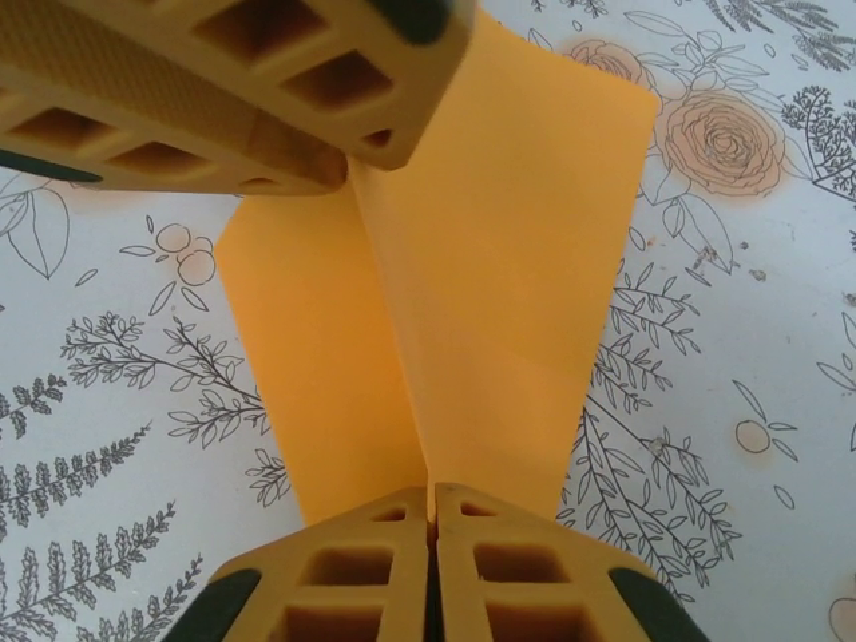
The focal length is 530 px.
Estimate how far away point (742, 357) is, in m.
0.134
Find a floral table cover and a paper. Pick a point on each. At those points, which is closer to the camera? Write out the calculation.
Floral table cover: pixel (143, 475), depth: about 11.2 cm
Paper: pixel (498, 233), depth: about 13.2 cm
Compare the depths: 11.2 < 13.2
Answer: floral table cover
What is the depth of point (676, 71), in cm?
16.8
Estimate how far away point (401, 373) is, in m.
0.115
